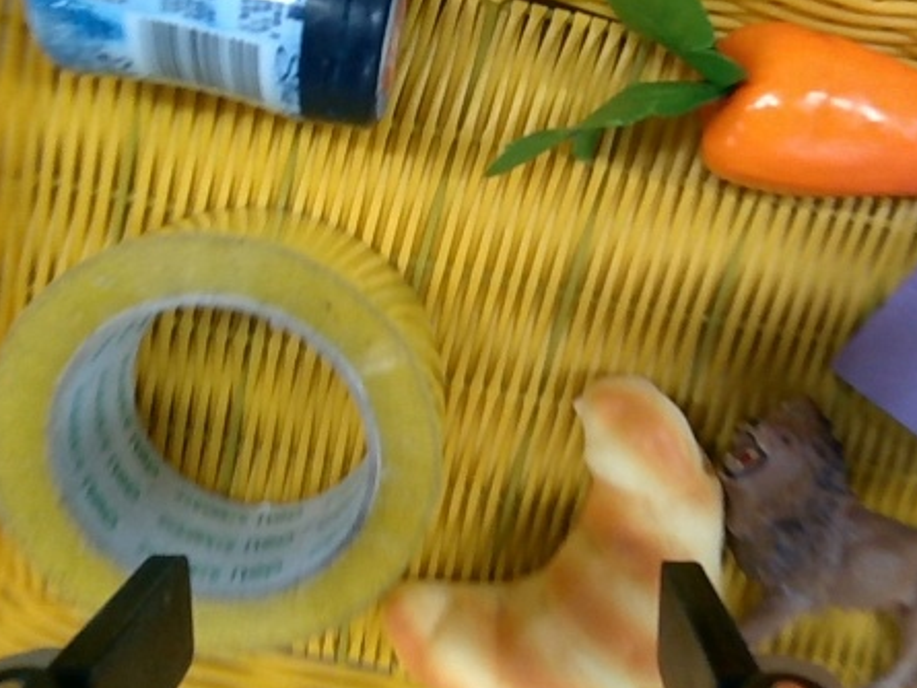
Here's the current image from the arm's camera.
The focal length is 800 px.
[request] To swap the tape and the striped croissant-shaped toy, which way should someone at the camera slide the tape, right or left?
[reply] Right
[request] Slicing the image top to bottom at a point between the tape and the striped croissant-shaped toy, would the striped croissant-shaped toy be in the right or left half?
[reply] Right
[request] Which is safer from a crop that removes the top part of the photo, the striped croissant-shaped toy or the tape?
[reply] The striped croissant-shaped toy
